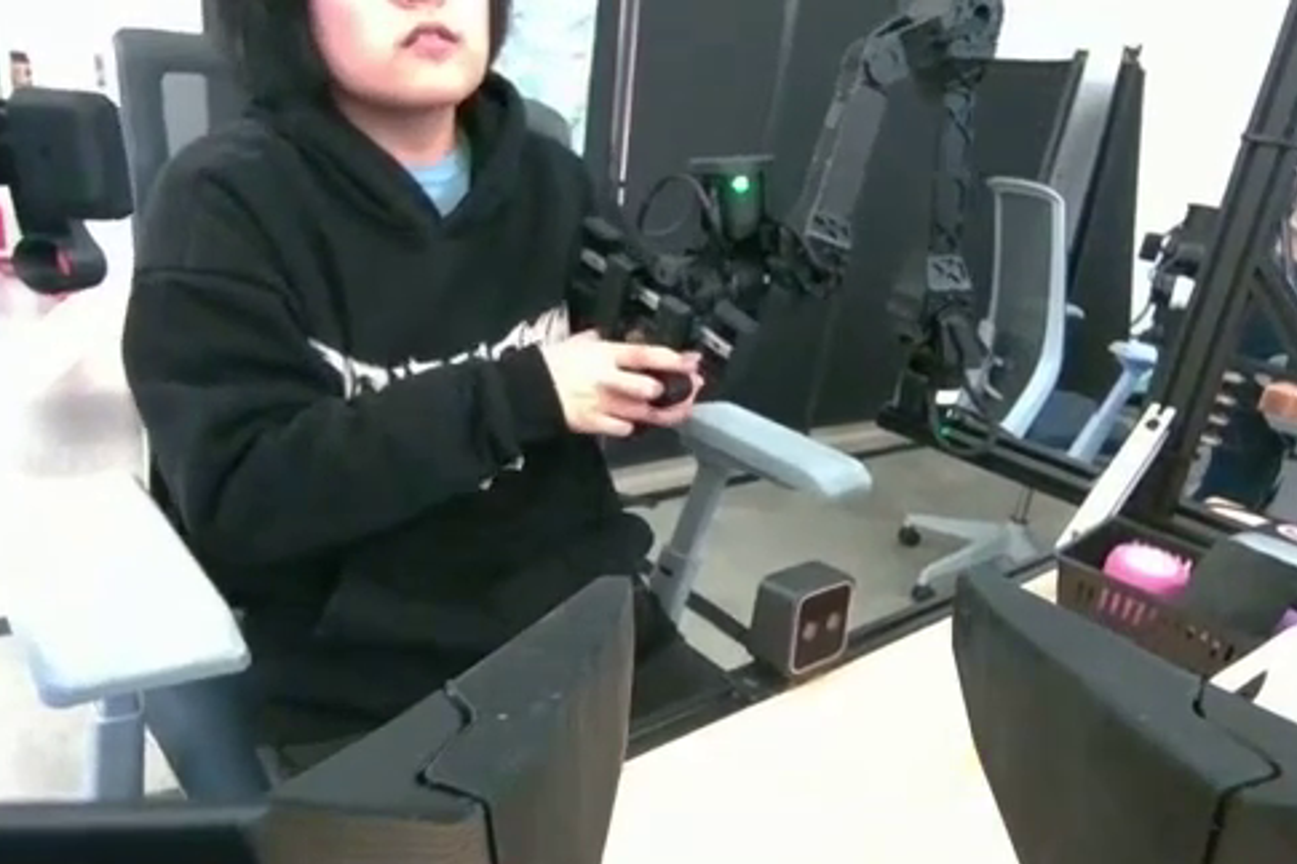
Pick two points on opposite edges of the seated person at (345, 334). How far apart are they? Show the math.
Real span ≈ 34.3 cm
Edge pixels: (149, 438), (592, 205)
Span in pixels = √((592 - 149)² + (438 - 205)²) = 501 px
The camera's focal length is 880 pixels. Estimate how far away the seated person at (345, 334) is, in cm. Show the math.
Distance = focal length × real span / span in pixels = 880 × 34.3 / 501 = 60.2 cm
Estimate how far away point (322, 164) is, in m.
0.575
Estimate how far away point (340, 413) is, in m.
0.554
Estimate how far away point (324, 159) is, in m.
0.573
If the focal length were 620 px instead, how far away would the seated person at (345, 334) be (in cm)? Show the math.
Distance = focal length × real span / span in pixels = 620 × 34.3 / 501 = 42.4 cm
